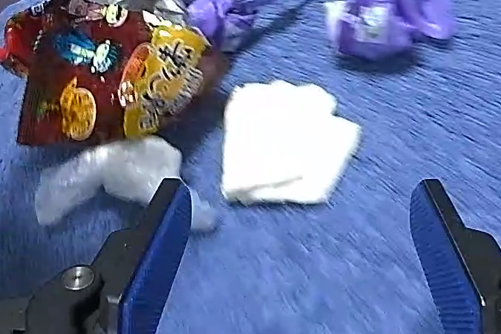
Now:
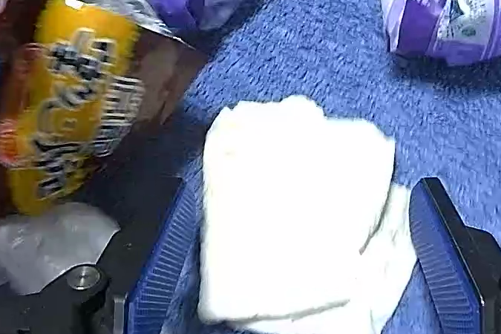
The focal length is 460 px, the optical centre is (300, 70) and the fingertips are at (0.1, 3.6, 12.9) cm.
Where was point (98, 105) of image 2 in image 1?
[180, 82]
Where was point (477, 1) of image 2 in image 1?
[377, 18]
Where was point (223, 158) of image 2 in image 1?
[238, 113]
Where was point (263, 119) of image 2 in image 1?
[261, 90]
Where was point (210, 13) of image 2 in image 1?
[226, 41]
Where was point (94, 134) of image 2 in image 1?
[174, 98]
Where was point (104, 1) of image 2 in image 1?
[182, 25]
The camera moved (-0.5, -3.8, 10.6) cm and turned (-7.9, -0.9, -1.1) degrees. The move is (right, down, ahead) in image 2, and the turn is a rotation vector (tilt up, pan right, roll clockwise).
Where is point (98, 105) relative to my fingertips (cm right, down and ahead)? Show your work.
In image 1: (180, 82)
Lens distortion: significant, but it mostly cancels in the depth
Without the rotation = (180, 82) rotated by (7.9, 0.9, 1.1) degrees = (187, 16)
Parallax in x = 187 - 98 = 89 px
Pixels from centre = 187 - 300 = -113 px
Depth = (focal length * move right - pixels from centre * move ahead) / parallax = (460 * (-0.5) - (-113) * 10.6) / 89 = (-230 - (-1197.8)) / 89 = 967.8 / 89 = 10.9 cm
Right of the camera ≈ -5.2 cm
Down from the camera ≈ 0.9 cm
Offset = (right, down, depth) - fingertips = (-5.2, 0.9, 10.9) - (0.1, 3.6, 12.9) = (-5.3, -2.7, -2.0) cm
If I closed now, would that point be between the fingertips? no
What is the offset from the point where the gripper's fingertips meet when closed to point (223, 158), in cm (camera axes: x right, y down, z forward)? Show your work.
In image 1: (238, 113)
Lens distortion: small
Without the rotation = (238, 113) rotated by (7.9, 0.9, 1.1) degrees = (245, 48)
Parallax in y = 48 - 158 = -110 px
Pixels from centre = 48 - 70 = -22 px
Depth = (focal length * move down - pixels from centre * move ahead) / parallax = (460 * (-3.8) - (-22) * 10.6) / (-110) = (-1748 - (-233.2)) / (-110) = -1514.8 / (-110) = 13.8 cm
Right of the camera = (x - centre x) * depth / focal length = (223 - 300) * 13.8 / 460 = -2.3 cm
Down from the camera = (y - centre y) * depth / focal length = (158 - 70) * 13.8 / 460 = 2.6 cm
Offset = (right, down, depth) - fingertips = (-2.3, 2.6, 13.8) - (0.1, 3.6, 12.9) = (-2.4, -1.0, 0.9) cm
If I closed now, would that point be between the fingertips? maybe
